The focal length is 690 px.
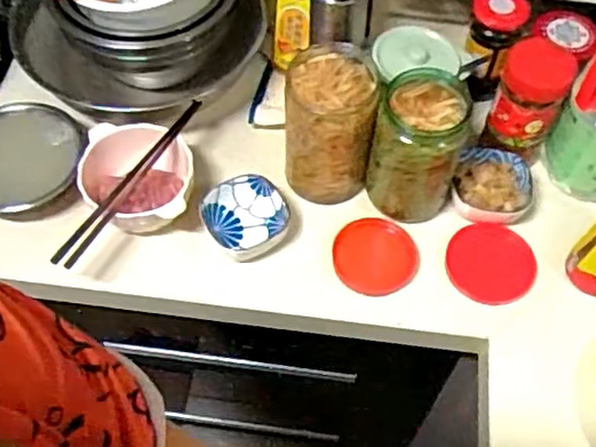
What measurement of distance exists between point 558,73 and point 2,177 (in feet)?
2.091

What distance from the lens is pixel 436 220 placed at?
0.812 m

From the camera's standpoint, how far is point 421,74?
72.9 centimetres

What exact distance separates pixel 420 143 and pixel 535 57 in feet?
0.624

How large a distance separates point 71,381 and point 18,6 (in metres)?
0.819

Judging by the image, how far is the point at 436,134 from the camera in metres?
0.683

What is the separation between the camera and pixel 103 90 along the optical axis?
36.85 inches

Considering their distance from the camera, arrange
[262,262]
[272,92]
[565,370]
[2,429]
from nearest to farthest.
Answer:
1. [2,429]
2. [565,370]
3. [262,262]
4. [272,92]

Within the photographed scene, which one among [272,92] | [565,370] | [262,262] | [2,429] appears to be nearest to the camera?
[2,429]

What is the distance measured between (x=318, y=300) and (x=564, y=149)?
33.3cm

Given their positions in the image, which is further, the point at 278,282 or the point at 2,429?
the point at 278,282

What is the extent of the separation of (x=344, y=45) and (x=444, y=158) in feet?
0.534

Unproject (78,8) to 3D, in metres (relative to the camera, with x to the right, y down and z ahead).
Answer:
(-0.248, -0.243, 0.785)

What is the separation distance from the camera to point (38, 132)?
0.819 m

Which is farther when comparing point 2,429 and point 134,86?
point 134,86

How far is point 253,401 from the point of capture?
1.162m

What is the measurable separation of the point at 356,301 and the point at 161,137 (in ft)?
0.914

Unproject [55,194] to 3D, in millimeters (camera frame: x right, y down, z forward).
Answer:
(-270, -32, 776)

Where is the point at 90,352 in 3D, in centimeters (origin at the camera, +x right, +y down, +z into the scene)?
(-11.8, 7.4, 39.6)

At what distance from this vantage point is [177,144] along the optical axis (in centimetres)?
78.8

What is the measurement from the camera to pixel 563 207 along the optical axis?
2.811 ft

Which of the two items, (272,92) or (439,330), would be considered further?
(272,92)

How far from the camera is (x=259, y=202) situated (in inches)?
31.63
